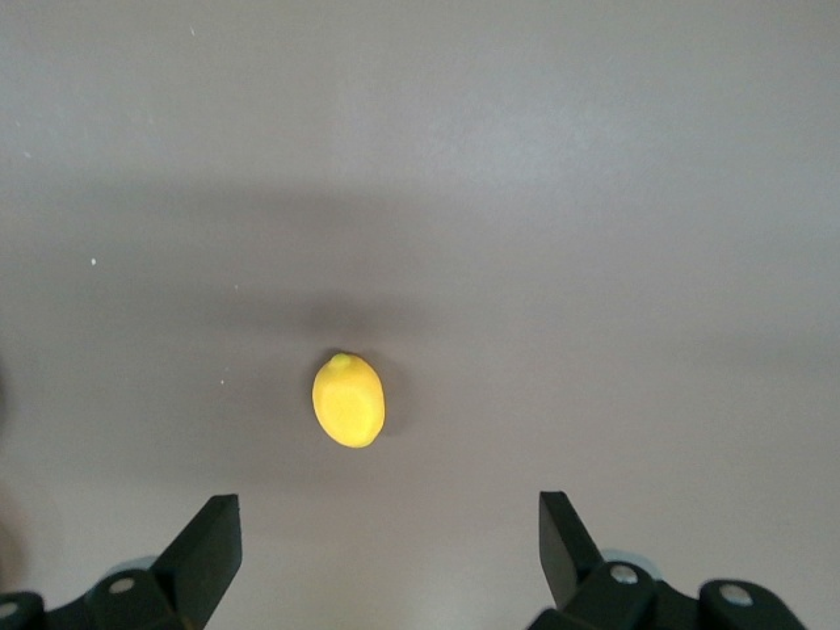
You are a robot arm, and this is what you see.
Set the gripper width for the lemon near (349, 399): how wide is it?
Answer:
66 mm
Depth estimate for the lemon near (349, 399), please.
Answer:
444 mm
